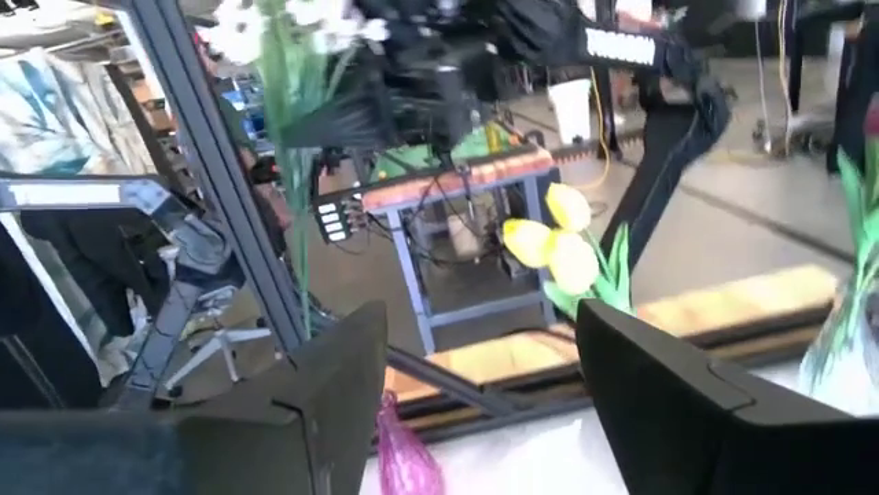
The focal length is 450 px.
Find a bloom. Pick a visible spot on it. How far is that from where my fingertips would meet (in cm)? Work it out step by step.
Where the fingertips would meet: at (480, 319), depth ≈ 10.9 cm
Bloom: at (566, 200), depth ≈ 40.8 cm
Forward = object depth - fingertip depth = 40.8 - 10.9 = 29.9 cm
Right of the fingertips ≈ 10.7 cm
Down from the fingertips ≈ -5.8 cm
Straight-line distance = √(forward² + right² + down²) = √(29.9² + 10.7² + (-5.8)²) = 32.3 cm
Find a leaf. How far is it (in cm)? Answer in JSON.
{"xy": [849, 176], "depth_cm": 42.1}
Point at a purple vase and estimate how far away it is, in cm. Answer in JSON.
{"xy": [409, 472], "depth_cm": 47.3}
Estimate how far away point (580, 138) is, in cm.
389.0
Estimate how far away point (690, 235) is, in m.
2.522
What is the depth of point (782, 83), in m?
3.378
